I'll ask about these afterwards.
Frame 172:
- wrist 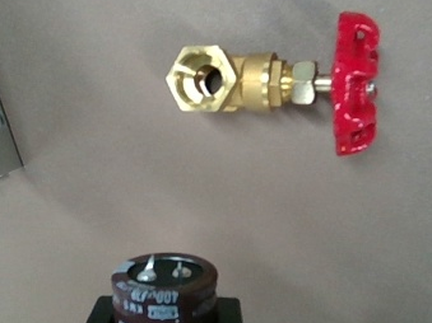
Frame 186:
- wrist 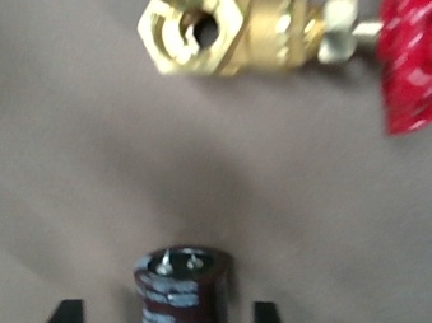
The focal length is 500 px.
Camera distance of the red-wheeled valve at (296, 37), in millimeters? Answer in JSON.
{"answer_mm": 125}
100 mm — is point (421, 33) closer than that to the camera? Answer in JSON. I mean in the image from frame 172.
{"answer": false}
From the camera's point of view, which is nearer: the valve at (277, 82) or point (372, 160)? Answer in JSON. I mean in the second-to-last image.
{"answer": "valve at (277, 82)"}
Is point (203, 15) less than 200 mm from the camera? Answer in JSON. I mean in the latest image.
{"answer": true}
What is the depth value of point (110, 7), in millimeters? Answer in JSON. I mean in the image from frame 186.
{"answer_mm": 156}
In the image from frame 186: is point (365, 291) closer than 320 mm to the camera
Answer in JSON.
{"answer": true}
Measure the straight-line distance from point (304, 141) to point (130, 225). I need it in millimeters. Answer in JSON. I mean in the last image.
{"answer_mm": 67}
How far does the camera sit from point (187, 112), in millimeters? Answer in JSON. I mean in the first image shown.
{"answer_mm": 219}
